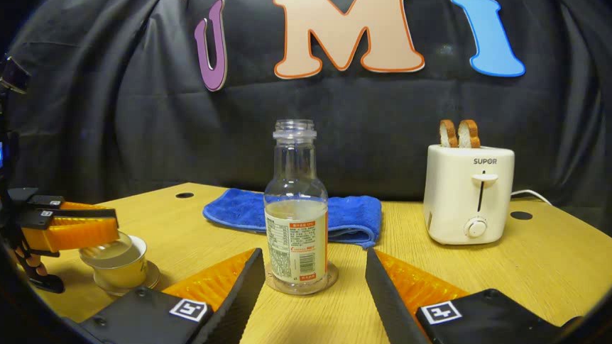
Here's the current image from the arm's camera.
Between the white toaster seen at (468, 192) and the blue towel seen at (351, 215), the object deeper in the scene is the blue towel.
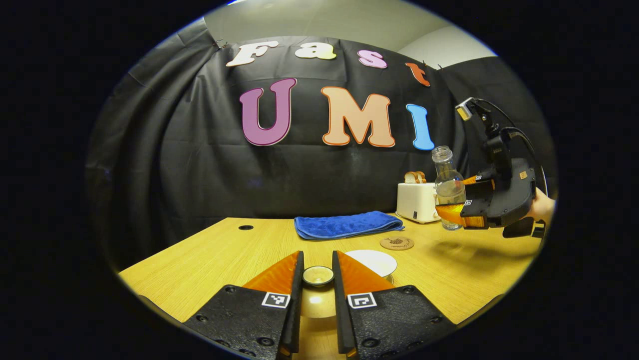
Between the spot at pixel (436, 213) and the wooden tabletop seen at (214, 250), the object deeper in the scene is the spot at pixel (436, 213).
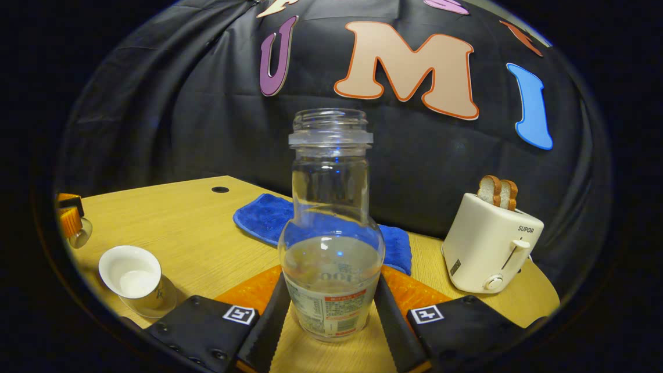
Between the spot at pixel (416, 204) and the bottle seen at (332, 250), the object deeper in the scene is the spot at pixel (416, 204).
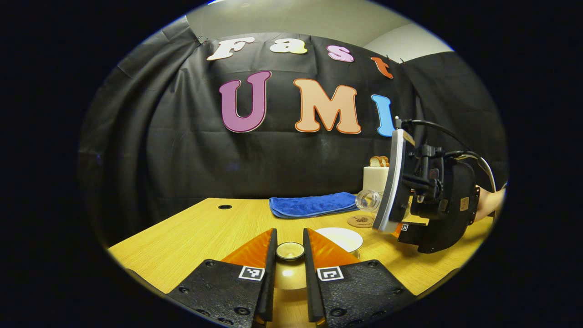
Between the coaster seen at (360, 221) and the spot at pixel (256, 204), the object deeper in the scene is the spot at pixel (256, 204).
